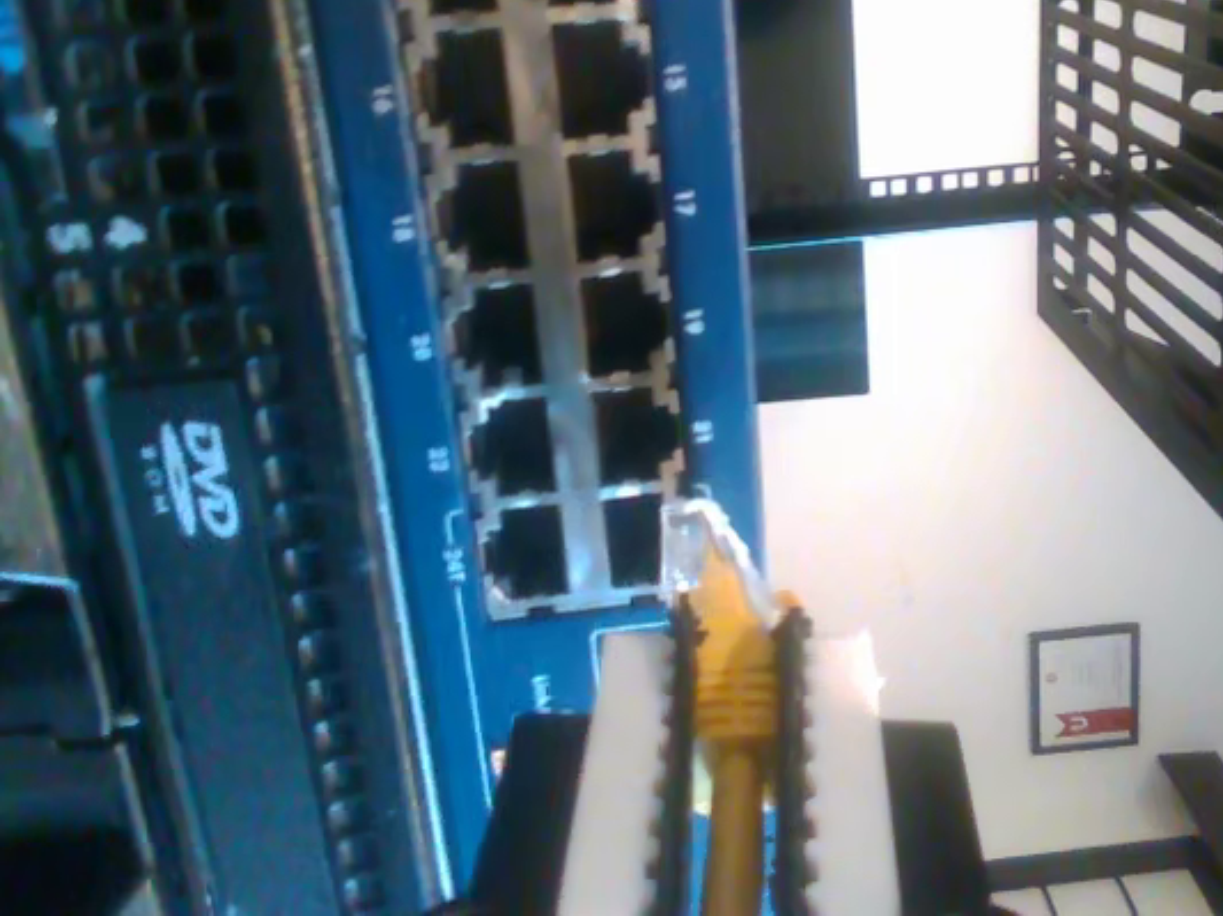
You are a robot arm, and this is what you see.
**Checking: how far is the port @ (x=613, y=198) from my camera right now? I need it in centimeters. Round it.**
16 cm

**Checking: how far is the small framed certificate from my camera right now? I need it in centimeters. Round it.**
382 cm

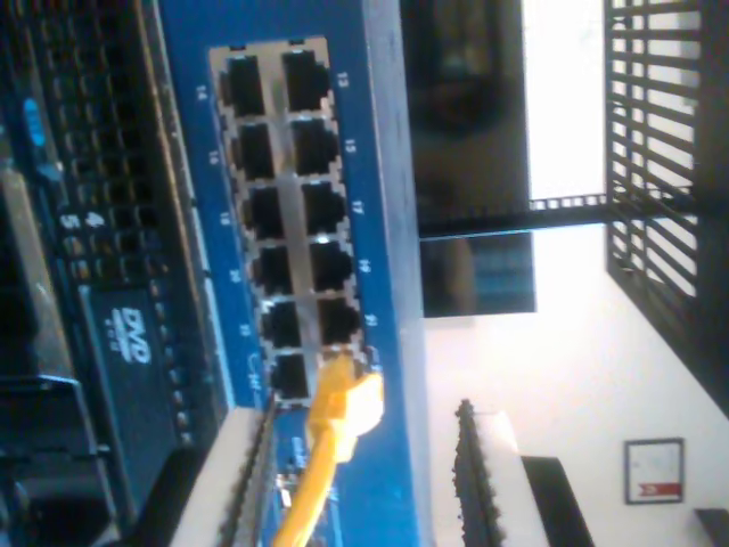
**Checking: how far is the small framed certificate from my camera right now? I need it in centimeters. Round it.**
359 cm

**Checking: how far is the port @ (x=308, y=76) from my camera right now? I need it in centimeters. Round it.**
15 cm

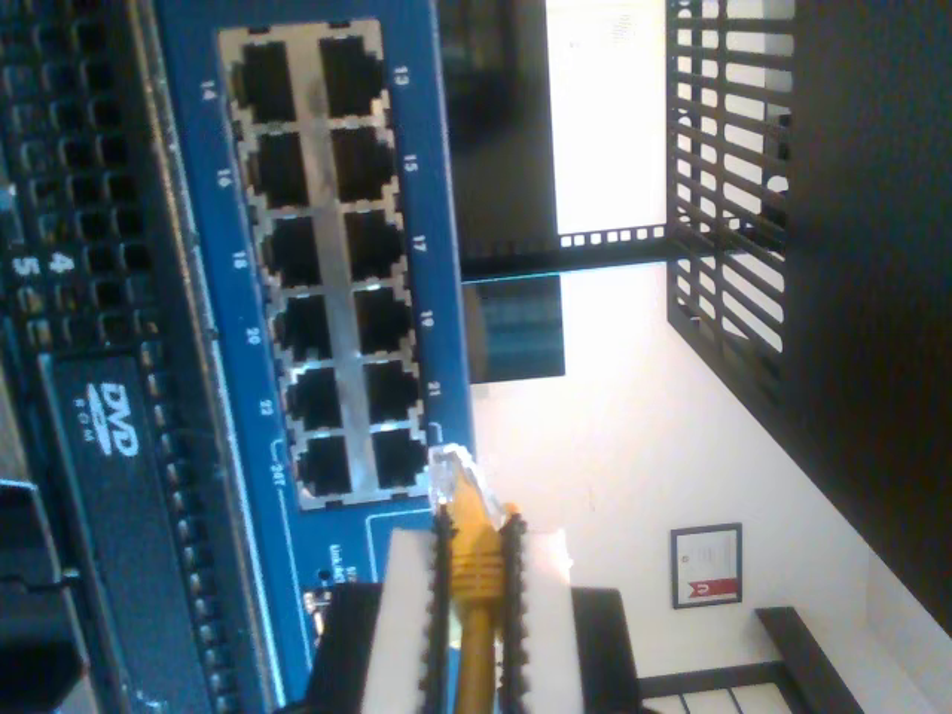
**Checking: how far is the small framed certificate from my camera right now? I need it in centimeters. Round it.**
381 cm

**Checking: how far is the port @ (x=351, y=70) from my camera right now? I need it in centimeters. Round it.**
15 cm

